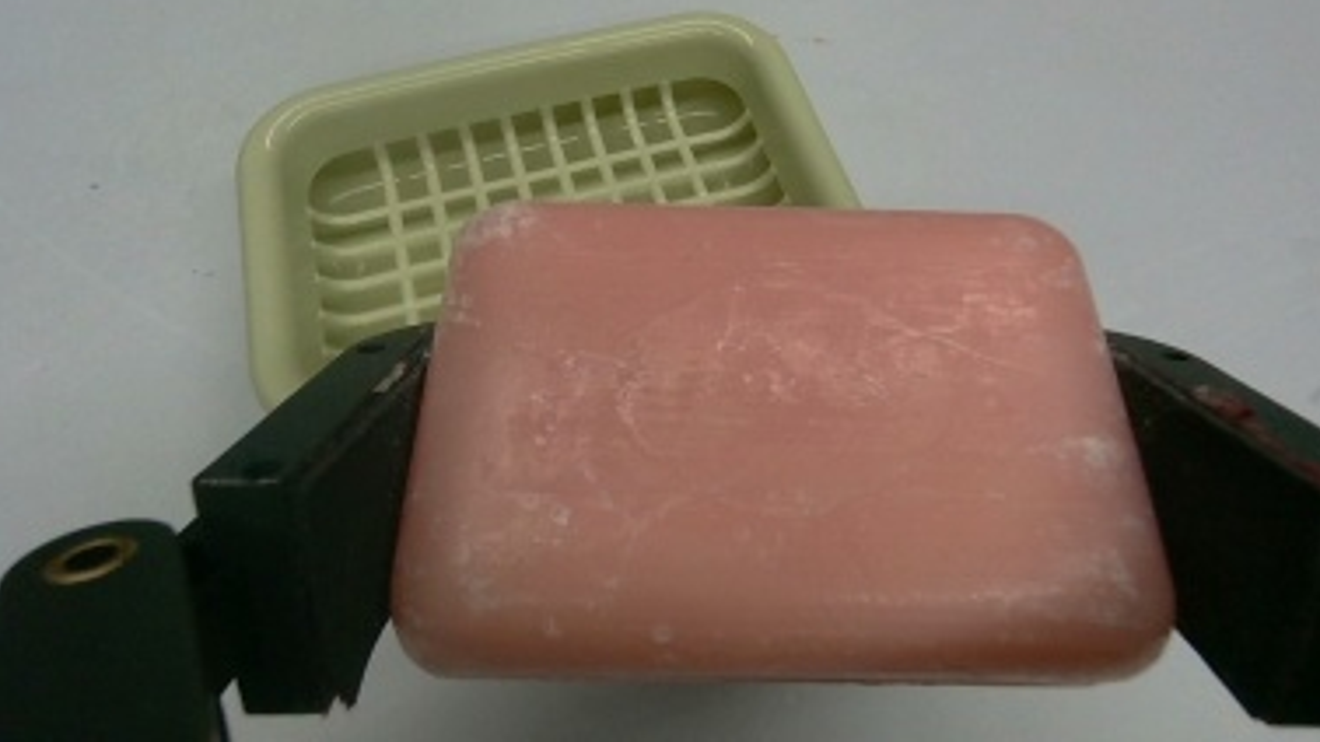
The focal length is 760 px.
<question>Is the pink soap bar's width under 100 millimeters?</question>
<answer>yes</answer>
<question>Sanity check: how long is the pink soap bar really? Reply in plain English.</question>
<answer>I'd say 71 millimeters.</answer>
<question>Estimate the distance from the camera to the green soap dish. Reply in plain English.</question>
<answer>Approximately 187 millimeters.</answer>
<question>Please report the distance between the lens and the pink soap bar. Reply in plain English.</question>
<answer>About 73 millimeters from the camera.</answer>
